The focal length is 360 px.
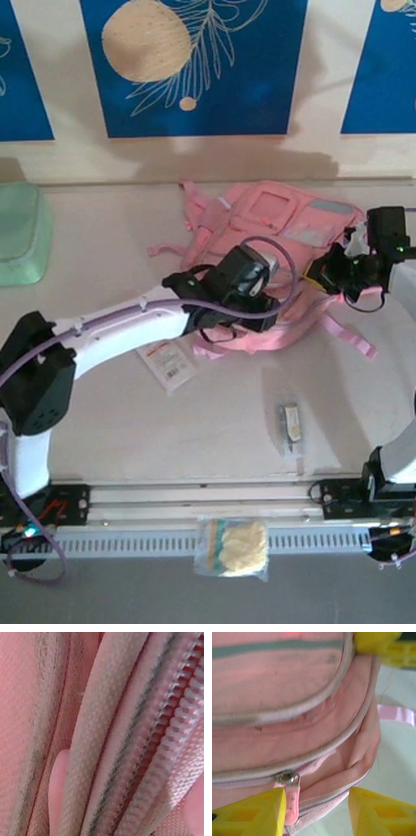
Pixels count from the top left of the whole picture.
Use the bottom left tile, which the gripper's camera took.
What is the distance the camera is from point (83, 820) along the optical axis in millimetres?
75

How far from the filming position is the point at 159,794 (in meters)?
0.072

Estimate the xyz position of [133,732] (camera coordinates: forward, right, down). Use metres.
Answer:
(0.069, 0.006, 0.000)

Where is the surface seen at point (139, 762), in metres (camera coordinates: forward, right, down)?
(0.071, 0.007, 0.006)

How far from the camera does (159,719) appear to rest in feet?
0.225

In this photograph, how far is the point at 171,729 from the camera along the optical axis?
69 millimetres

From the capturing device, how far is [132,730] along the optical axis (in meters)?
0.069

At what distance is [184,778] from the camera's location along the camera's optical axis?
71 millimetres

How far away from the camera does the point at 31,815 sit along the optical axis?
91mm

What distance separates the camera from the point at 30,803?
0.091 m
